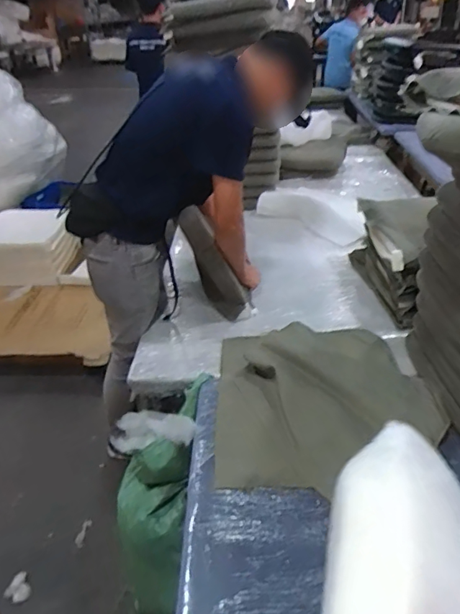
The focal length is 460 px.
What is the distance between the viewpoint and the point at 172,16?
1.676 m

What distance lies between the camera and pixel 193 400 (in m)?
1.209

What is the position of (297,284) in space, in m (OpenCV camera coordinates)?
(0.234, -0.081, 1.594)

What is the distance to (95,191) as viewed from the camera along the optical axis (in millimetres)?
1292

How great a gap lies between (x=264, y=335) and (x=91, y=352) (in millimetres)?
1126

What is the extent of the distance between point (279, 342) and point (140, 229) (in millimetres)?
500

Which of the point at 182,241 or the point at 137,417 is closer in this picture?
the point at 137,417

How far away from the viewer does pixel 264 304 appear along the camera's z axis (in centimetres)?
151.2

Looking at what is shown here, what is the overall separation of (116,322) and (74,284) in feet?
4.585

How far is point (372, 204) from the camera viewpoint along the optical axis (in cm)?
157.5

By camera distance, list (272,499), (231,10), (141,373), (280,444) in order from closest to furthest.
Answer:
(272,499), (280,444), (141,373), (231,10)

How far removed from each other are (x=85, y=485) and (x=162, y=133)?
124.0 cm

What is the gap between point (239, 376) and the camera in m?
1.215

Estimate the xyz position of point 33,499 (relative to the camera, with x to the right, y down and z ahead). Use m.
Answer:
(-0.665, 0.644, 1.687)

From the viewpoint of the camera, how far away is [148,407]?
1.350 metres

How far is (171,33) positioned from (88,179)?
0.903 metres

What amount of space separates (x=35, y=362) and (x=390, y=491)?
6.709 ft

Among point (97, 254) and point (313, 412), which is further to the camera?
point (97, 254)

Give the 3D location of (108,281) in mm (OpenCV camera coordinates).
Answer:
(-347, -77, 1338)

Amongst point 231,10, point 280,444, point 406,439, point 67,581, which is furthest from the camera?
point 231,10

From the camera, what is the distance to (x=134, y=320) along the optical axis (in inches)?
54.09

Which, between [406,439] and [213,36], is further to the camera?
[213,36]

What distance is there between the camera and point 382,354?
4.011ft
